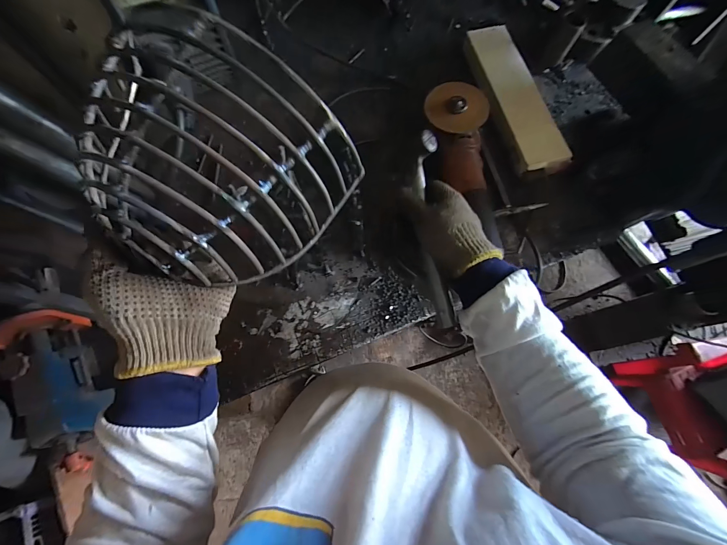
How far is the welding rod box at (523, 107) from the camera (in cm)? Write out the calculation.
Edge pixels: (483, 27), (547, 168)
Real size: about 27.1 cm
Size in the image = sqrt((547 - 483)^2 + (168 - 27)^2) = 155 px
Focal length: about 310 px
Depth = focal length * real size / size in the image = 310 * 27.1 / 155 = 54.2 cm
